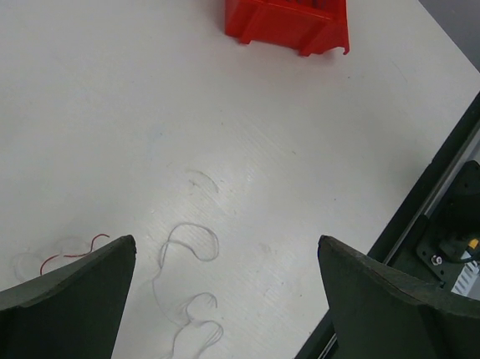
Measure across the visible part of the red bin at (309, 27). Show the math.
Actual size: about 15.0 cm
Edges: (225, 27), (347, 27)
Size in pixels = 347 - 225 = 122 px
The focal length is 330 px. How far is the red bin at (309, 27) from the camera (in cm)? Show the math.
Distance = focal length * actual size / size in pixels = 330 * 15.0 / 122 = 40.6 cm
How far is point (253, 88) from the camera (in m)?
0.427
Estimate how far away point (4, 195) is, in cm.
32.7
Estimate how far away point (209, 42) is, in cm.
41.9
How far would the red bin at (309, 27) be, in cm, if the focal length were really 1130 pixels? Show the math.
Distance = focal length * actual size / size in pixels = 1130 * 15.0 / 122 = 138.9 cm
